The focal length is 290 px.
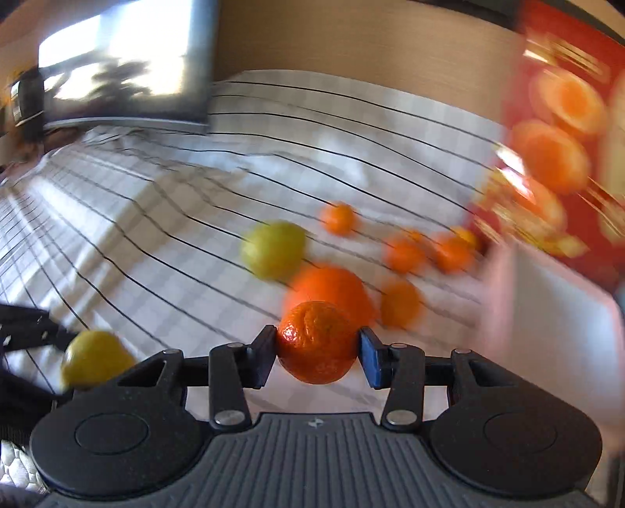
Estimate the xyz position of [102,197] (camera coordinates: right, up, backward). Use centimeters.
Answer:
(-30.5, 9.3, -32.9)

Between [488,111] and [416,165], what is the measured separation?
135 millimetres

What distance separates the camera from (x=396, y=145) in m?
0.385

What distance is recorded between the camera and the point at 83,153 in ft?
1.377

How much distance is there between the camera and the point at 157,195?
0.343 m

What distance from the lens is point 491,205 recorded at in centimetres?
32.2

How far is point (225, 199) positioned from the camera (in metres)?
0.393

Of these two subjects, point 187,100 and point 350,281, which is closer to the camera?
point 350,281

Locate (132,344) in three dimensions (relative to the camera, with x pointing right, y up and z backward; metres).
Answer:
(-0.171, -0.076, -0.227)

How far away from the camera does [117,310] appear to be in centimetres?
25.0

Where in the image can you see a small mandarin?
(317, 341)

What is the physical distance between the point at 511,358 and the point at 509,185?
0.659 feet

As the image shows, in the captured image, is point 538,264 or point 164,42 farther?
point 164,42

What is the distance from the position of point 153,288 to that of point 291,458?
28.5 centimetres

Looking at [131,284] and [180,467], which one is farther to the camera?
[131,284]

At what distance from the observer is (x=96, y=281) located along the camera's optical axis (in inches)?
10.31

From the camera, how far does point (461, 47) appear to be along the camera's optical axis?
268 millimetres

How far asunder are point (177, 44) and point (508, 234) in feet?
1.634
